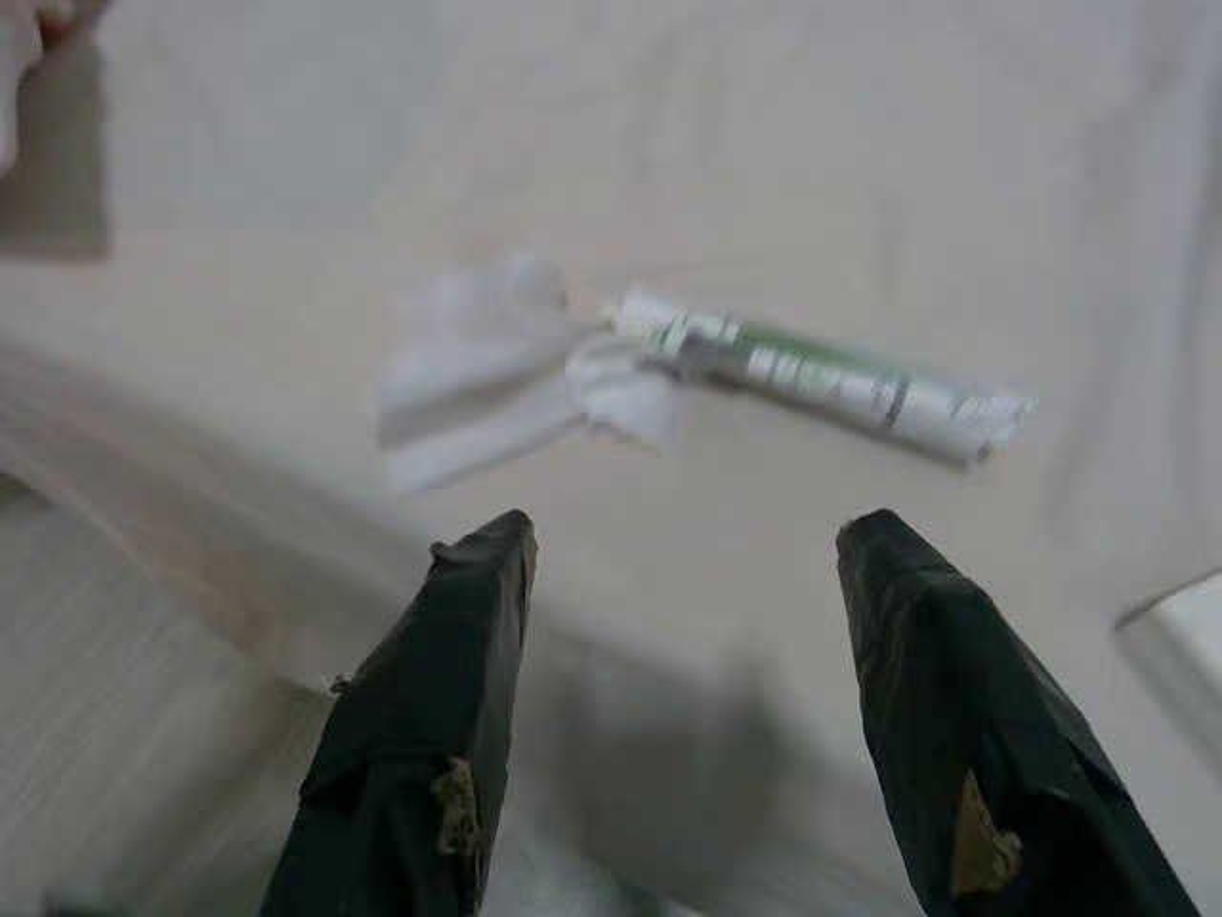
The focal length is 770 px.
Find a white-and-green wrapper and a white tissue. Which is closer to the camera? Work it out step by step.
White-and-green wrapper: pixel (951, 419), depth ≈ 26.3 cm
White tissue: pixel (499, 371), depth ≈ 29.0 cm
Compare the depths: 26.3 < 29.0
Closer to the camera: white-and-green wrapper
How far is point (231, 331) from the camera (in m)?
0.310
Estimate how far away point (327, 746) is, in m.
0.065
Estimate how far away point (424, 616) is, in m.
0.076
